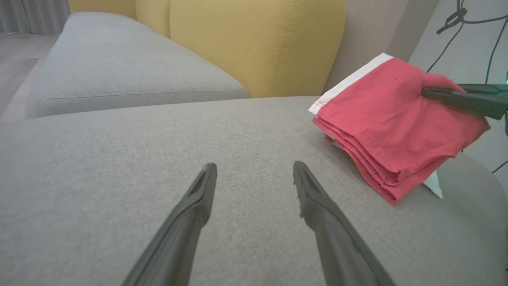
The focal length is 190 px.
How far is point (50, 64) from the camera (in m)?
0.501
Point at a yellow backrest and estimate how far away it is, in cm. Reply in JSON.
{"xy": [268, 40], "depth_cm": 60.7}
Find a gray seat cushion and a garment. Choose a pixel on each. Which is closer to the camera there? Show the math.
Gray seat cushion: at (115, 66), depth ≈ 50.2 cm
Garment: at (399, 132), depth ≈ 22.4 cm
Comparison: 22.4 < 50.2
Closer to the camera: garment
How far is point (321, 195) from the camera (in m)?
0.080
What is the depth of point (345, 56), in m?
0.725
